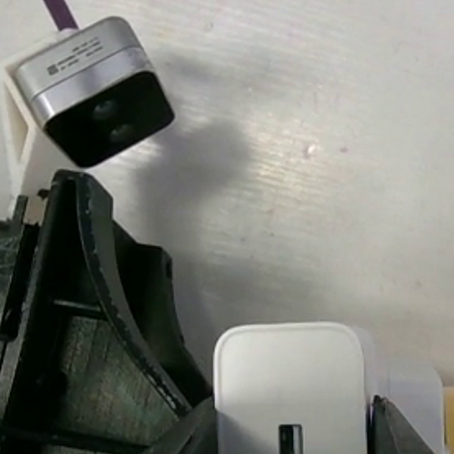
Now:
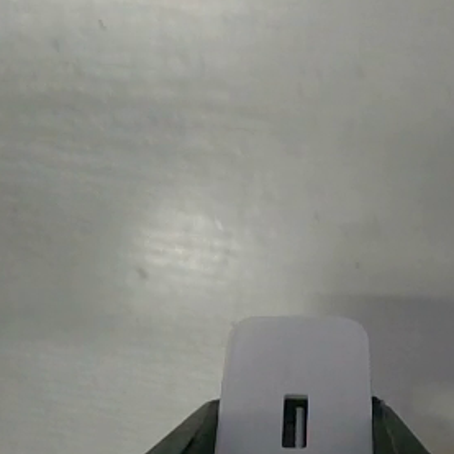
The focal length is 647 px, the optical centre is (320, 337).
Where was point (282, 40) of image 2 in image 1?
[377, 262]
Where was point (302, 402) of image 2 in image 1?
moved
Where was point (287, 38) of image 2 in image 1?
[380, 262]
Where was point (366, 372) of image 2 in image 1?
moved
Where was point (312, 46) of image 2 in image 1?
[394, 269]
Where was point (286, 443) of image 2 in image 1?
moved
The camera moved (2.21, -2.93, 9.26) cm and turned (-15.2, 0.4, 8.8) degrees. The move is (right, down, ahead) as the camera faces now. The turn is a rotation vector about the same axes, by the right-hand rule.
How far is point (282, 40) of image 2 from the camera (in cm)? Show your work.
In image 1: (377, 262)
Lens distortion: small
Without the rotation = (377, 262) rotated by (15.2, -0.4, -8.8) degrees = (349, 70)
Shift in x = 349 - 282 = 67 px
Pixels from centre = 349 - 320 = 29 px
Depth = (focal length * move right - pixels from centre * move ahead) / shift = (647 * 2.21 - 29 * 9.26) / 67 = (1429.87 - 268.54) / 67 = 1161.33 / 67 = 17.3 cm
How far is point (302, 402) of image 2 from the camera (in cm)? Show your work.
In image 1: it moved, so can't triangulate
Estimated depth ≈ 13.7 cm
